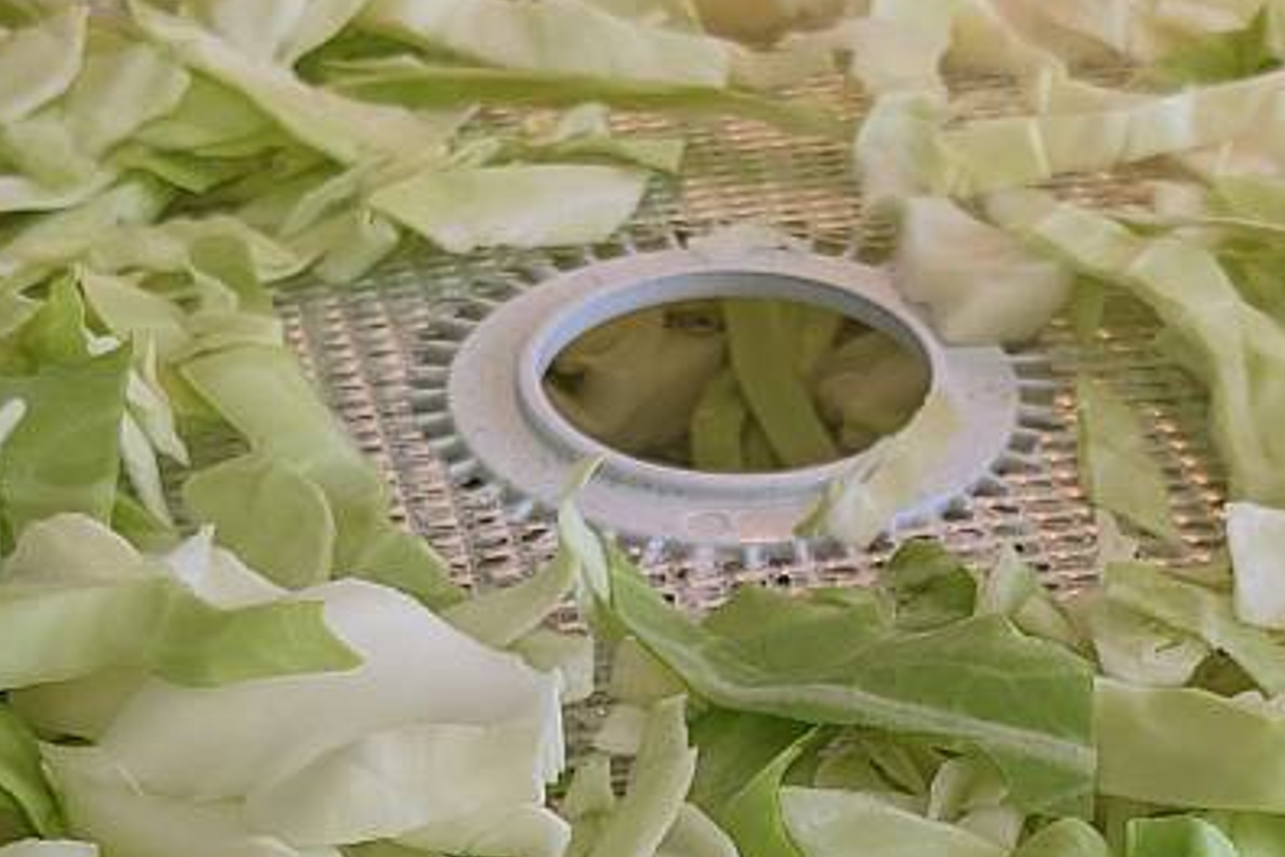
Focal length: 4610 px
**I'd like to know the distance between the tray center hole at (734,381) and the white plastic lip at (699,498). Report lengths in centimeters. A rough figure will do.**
~7 cm

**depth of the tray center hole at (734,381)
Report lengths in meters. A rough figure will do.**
~0.60 m

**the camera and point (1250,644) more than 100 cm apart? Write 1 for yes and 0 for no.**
0

